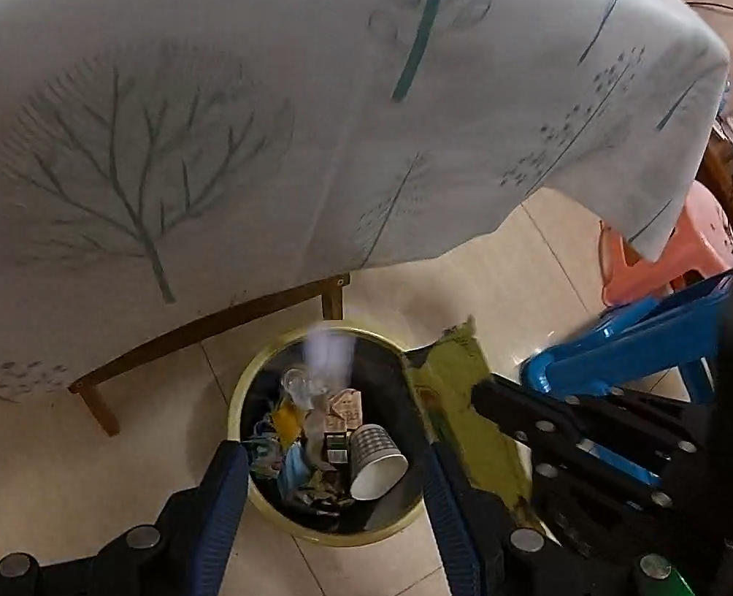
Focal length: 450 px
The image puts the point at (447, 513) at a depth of 3 in.
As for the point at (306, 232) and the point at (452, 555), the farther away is the point at (306, 232).
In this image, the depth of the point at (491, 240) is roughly 37 in.
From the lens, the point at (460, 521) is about 3 in away.
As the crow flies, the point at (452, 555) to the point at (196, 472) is 24 in.
